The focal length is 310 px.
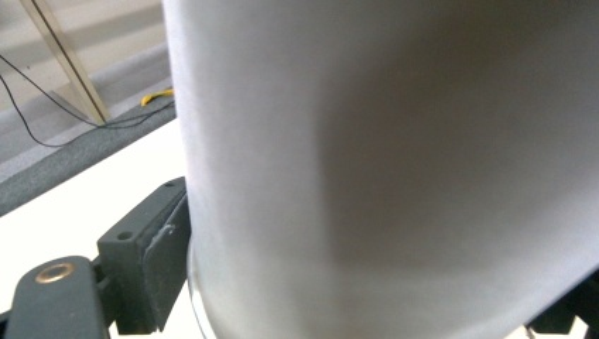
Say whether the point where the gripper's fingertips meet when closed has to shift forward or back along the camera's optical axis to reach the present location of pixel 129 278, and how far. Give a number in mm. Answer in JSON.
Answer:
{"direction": "back", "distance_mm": 53}

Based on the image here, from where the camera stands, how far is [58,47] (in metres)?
1.166

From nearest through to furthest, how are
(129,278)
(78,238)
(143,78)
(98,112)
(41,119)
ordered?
(129,278)
(78,238)
(41,119)
(98,112)
(143,78)

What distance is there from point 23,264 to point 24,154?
1238 millimetres

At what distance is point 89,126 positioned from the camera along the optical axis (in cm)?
139.3

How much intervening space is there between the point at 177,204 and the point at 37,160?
5.288 ft

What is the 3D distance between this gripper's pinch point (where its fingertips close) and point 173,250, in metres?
0.059

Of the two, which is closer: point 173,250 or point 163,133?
point 173,250

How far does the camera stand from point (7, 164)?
3.969ft

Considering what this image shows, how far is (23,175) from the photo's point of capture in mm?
1215

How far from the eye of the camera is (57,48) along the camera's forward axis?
116.4 centimetres

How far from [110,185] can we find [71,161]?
3.614ft

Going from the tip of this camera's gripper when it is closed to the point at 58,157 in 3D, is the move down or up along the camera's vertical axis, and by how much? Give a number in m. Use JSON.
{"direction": "up", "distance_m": 0.059}

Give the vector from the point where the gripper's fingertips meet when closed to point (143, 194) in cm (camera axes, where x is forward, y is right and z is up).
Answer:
(29.7, -22.0, -2.6)

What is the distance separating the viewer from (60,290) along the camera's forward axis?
53 millimetres

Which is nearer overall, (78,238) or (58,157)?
(78,238)

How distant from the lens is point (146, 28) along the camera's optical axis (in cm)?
142.8

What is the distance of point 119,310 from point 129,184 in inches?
16.09

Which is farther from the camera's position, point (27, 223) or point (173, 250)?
point (27, 223)

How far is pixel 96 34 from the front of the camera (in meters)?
1.264

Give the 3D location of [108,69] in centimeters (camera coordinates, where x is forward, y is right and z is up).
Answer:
(148.4, -93.5, 48.7)

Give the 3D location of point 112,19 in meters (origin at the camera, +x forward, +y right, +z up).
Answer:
(1.282, -0.790, 0.635)

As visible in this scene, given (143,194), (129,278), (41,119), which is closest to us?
(129,278)

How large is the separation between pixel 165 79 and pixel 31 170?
770 millimetres

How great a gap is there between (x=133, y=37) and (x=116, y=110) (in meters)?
0.363

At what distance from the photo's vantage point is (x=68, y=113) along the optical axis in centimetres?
130.0

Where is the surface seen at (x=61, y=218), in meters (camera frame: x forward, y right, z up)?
(0.380, -0.298, -0.061)
